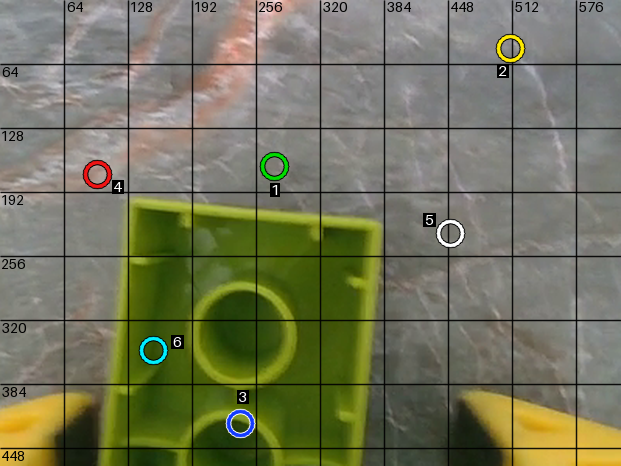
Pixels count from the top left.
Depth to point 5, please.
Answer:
It's about 97 millimeters away.
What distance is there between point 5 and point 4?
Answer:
Just about 58 millimeters.
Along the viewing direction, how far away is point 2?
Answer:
Point 2 sits about 97 millimeters away.
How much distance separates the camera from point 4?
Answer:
Point 4 sits about 98 millimeters away.
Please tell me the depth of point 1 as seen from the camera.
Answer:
About 98 millimeters from the camera.
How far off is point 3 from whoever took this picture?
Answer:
I'd say 83 millimeters.
